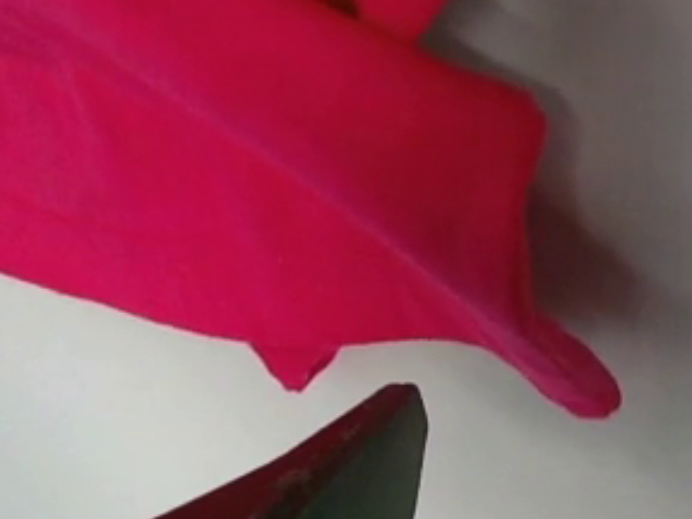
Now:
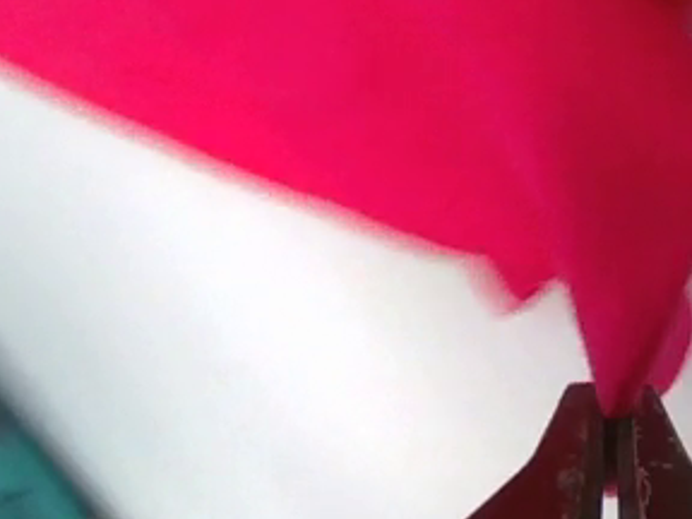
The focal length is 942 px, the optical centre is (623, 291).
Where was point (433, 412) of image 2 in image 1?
hidden
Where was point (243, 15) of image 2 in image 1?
[12, 118]
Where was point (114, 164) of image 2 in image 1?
out of view
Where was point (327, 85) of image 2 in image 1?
[100, 182]
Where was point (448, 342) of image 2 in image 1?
[248, 423]
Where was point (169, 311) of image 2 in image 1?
out of view
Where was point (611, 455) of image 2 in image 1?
on the gripper
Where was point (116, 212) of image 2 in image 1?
out of view
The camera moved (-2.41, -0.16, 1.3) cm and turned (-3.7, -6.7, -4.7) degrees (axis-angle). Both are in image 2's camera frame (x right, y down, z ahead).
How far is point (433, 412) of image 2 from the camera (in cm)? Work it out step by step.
Same point in image 1: hidden, so can't triangulate
Estimated depth ≈ 24.5 cm
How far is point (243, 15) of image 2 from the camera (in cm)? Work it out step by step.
Same point in image 1: (12, 118)
Lens distortion: too large to triangulate
Estimated depth ≈ 21.2 cm
